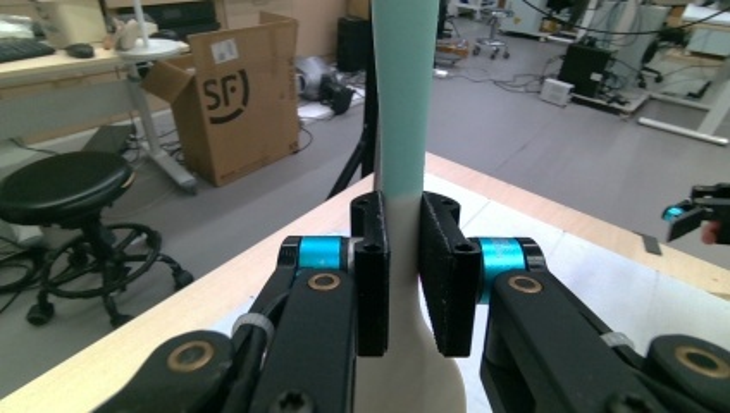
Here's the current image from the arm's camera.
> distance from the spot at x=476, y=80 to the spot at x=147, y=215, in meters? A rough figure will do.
2.88 m.
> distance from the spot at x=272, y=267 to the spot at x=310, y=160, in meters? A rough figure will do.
1.59 m.
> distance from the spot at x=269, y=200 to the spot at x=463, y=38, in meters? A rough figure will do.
3.42 m.
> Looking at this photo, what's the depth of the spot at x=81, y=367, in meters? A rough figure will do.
0.37 m.
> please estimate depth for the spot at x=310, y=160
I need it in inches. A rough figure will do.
80 in.
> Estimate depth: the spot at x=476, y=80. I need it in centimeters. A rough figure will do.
337 cm.
